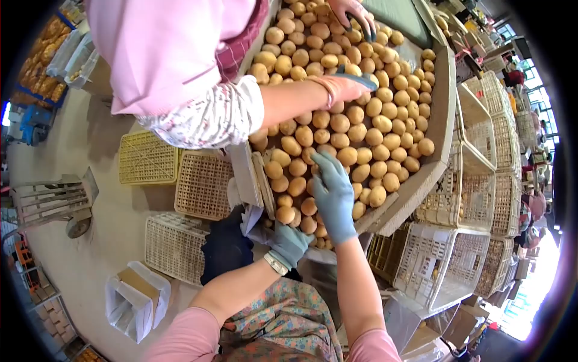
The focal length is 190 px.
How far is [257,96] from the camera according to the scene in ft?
0.71

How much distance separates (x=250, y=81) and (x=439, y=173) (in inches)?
19.35

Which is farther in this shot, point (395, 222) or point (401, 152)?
point (401, 152)

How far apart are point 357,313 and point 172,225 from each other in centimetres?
103.7

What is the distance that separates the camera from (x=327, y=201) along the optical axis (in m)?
0.34

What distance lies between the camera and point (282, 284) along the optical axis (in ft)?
1.91

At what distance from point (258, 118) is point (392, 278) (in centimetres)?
93.0

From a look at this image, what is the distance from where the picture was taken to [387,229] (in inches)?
15.20

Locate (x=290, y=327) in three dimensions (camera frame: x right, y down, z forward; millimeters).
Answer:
(23, 408, 424)

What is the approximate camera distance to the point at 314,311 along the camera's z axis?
0.55 meters

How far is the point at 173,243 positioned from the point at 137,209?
594 millimetres

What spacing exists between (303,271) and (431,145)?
117.3 centimetres

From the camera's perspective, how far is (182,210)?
93.7 centimetres

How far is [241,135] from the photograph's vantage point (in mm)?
225

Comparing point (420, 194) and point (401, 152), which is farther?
point (401, 152)

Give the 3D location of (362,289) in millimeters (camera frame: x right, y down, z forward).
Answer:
(156, 202, 298)

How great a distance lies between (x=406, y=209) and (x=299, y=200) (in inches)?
11.24

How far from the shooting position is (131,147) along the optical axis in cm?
89.2

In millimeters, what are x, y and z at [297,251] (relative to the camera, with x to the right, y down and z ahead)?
(34, 154, 414)

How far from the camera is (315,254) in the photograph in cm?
61.8
